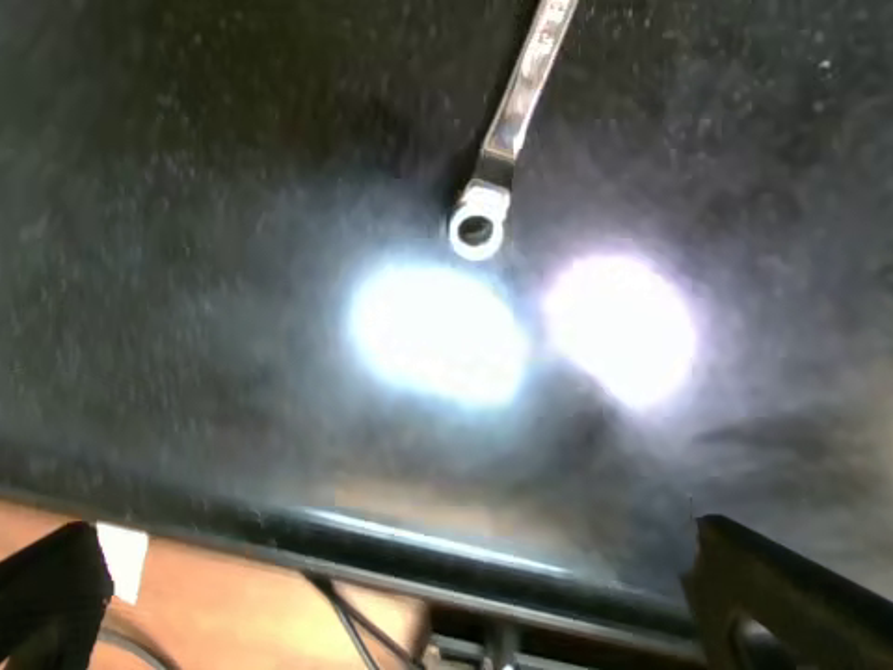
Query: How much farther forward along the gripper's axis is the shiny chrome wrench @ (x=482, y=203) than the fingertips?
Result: 14.4 centimetres
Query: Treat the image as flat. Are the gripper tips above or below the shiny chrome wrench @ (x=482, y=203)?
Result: below
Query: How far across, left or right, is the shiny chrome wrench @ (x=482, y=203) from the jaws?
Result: 2.6 centimetres to the right
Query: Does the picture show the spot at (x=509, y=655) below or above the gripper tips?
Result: below
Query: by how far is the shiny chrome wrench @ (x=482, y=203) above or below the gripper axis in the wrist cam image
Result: 2.1 centimetres up
